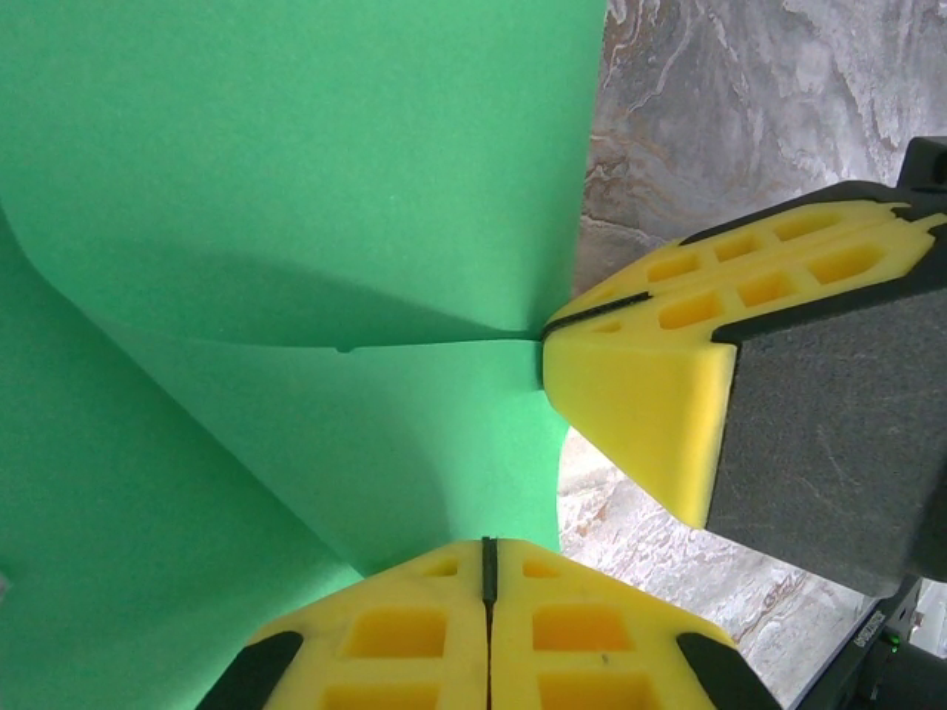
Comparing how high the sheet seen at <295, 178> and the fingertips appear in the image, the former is higher.
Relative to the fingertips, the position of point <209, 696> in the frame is lower.
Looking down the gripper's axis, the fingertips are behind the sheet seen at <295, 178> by 0.6 inches.
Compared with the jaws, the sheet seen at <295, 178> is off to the left.
